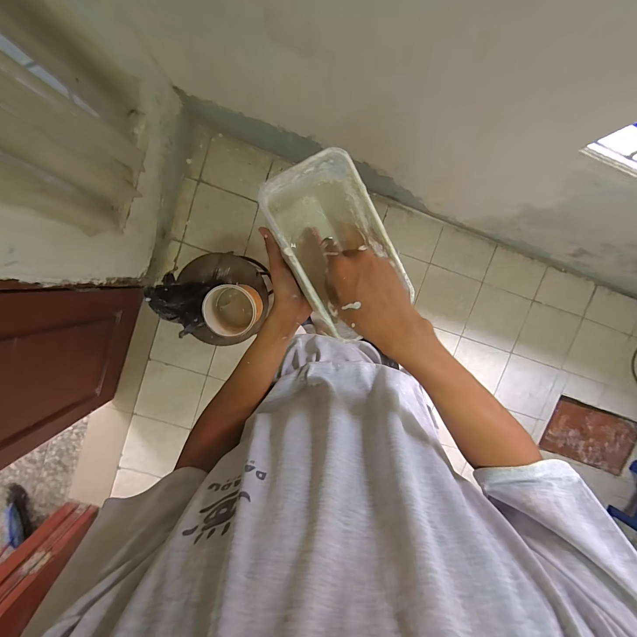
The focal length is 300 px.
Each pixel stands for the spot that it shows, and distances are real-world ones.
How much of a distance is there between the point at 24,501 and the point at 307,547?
2.17 meters

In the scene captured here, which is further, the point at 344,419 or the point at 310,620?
the point at 344,419

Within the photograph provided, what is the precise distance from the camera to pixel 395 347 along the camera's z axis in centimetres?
29.4

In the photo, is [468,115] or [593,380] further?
[593,380]

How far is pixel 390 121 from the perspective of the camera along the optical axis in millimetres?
1194

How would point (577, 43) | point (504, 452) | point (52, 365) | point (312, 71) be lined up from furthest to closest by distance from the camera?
point (312, 71) → point (52, 365) → point (577, 43) → point (504, 452)

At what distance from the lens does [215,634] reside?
15.2cm

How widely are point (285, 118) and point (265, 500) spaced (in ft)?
4.71

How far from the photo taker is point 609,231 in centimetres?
109.6

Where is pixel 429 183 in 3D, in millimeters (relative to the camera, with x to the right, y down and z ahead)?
(464, -564, 1241)

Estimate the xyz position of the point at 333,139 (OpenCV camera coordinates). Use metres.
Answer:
(0.066, -0.787, 1.307)

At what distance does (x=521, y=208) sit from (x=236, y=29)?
3.523 feet

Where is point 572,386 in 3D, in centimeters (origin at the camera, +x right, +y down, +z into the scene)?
(142.3, 38.4, 166.6)

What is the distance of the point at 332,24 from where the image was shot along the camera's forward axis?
103.8 cm

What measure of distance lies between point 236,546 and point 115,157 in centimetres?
114.1

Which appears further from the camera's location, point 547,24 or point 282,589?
point 547,24

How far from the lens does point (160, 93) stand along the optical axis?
1101 millimetres

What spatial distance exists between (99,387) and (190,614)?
4.818 ft

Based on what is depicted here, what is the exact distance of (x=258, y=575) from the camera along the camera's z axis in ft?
0.59

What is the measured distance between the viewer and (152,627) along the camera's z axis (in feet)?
0.54

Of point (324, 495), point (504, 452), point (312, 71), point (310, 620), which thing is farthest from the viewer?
point (312, 71)

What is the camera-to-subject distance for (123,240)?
45.23 inches

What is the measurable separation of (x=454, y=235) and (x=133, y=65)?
1448 mm
